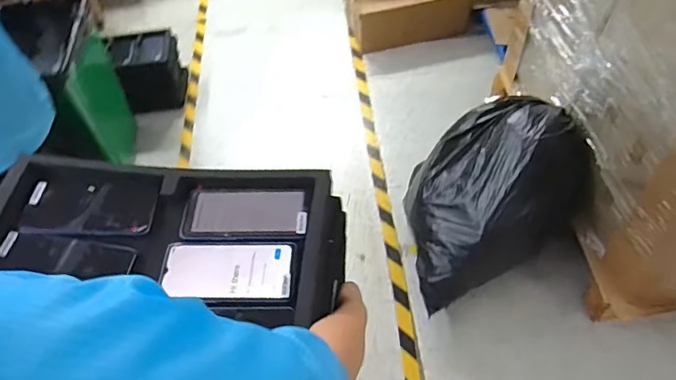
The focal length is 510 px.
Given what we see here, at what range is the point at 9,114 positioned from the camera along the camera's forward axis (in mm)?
1247

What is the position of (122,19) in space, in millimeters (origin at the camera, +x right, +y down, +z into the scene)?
(-1099, -868, 2601)

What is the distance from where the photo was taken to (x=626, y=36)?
1.265 m

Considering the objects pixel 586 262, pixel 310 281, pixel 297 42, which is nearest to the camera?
pixel 310 281

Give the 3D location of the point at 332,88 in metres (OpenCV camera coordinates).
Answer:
(-0.025, -0.449, 2.252)

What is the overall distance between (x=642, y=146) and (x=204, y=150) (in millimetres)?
1509

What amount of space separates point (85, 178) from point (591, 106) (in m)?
1.348

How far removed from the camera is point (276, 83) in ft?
7.547

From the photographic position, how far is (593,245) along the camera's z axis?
151.0 cm

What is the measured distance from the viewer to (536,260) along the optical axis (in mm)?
1624

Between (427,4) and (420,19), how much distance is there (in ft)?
0.262

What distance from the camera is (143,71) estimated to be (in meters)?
1.959

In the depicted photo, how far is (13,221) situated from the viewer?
63.8 cm

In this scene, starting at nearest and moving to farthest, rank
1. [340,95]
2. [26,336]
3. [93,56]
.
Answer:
[26,336], [93,56], [340,95]

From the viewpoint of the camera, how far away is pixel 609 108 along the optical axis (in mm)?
1386

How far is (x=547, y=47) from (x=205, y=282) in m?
1.488

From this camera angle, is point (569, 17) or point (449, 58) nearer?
point (569, 17)

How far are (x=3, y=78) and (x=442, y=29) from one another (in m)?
1.901

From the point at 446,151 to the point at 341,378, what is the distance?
1.286 m

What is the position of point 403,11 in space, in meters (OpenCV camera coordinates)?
(0.295, -0.806, 2.308)

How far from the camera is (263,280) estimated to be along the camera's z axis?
0.601 m

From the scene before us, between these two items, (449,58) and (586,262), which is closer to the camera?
(586,262)
